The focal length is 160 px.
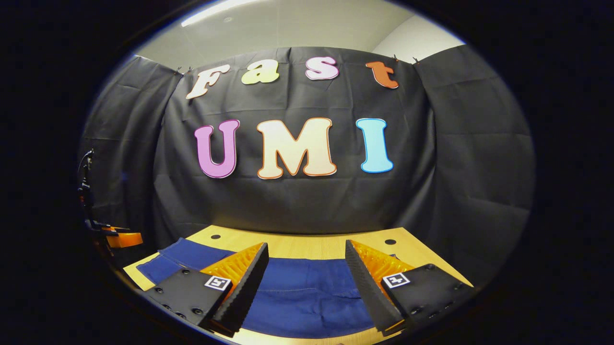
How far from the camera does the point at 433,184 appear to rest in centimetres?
65.8

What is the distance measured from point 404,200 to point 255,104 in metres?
0.96

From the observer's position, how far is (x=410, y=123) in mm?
668

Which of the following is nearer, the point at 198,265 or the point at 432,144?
the point at 198,265

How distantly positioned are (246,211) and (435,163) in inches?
42.66

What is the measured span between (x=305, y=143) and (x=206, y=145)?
1.701ft

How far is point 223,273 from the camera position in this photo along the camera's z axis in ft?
0.25

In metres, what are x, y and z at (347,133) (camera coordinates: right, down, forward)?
(0.182, -0.228, 0.675)

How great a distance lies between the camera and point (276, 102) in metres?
0.67

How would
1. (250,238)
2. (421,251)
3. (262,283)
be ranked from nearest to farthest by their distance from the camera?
(262,283) → (421,251) → (250,238)

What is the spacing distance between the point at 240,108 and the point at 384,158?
788 mm

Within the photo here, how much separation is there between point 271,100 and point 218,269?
2.584ft

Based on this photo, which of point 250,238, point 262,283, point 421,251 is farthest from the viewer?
point 250,238

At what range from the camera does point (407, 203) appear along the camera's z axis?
0.70 m

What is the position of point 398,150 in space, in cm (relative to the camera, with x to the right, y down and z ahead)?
(45.9, -15.2, 67.2)

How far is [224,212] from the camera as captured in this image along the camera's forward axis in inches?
27.36

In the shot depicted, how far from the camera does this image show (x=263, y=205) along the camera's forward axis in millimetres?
689

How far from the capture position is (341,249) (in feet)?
1.87

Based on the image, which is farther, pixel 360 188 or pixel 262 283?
pixel 360 188

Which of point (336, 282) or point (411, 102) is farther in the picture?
point (411, 102)

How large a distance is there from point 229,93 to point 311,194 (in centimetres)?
79.1

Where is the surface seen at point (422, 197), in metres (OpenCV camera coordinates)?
(0.640, 0.135, 0.676)

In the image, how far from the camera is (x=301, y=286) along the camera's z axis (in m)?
0.33
